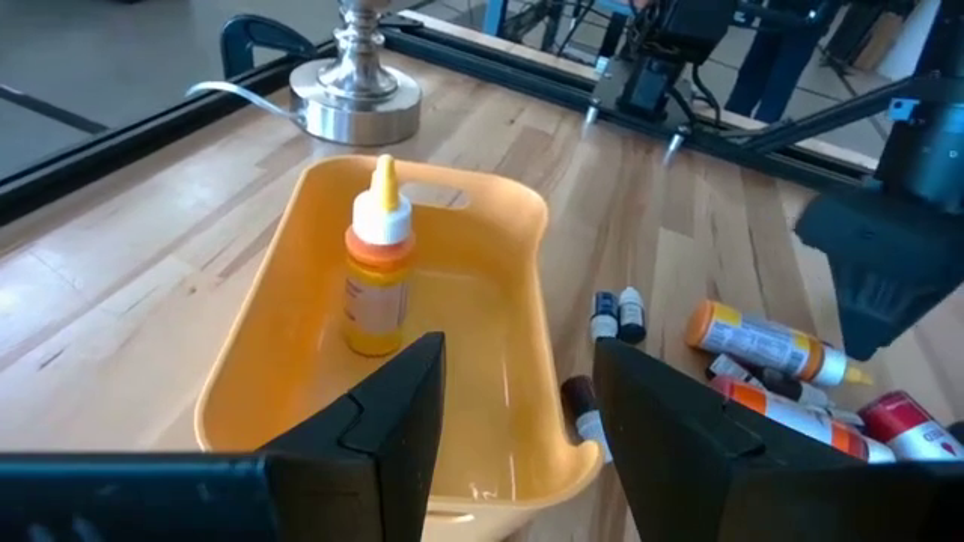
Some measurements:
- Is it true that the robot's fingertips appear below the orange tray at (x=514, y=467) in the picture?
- No.
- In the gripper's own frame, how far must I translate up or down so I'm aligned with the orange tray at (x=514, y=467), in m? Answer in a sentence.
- In the tool frame, the vertical correction needed to align with the orange tray at (x=514, y=467) is 0.123 m down.
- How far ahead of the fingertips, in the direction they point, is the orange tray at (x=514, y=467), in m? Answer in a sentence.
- Along the tool axis, the orange tray at (x=514, y=467) sits beyond the tool tip by 0.105 m.
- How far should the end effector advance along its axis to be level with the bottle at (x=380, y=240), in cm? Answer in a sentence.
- In the gripper's forward direction, the gap from the tips to the bottle at (x=380, y=240) measures 12.4 cm.
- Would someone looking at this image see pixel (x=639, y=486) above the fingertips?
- No.
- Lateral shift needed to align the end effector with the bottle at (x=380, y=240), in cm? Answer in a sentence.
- For the fingers to line up with the bottle at (x=380, y=240), the hand should shift 6.0 cm left.
